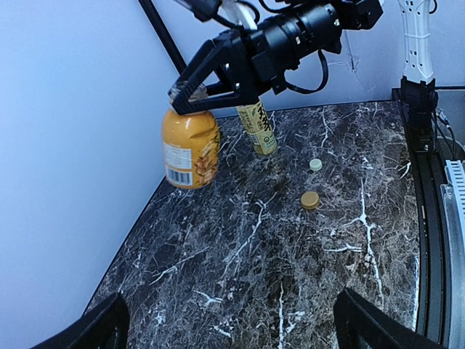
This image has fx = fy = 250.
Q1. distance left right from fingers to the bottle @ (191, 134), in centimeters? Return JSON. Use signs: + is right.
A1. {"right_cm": -4.1}

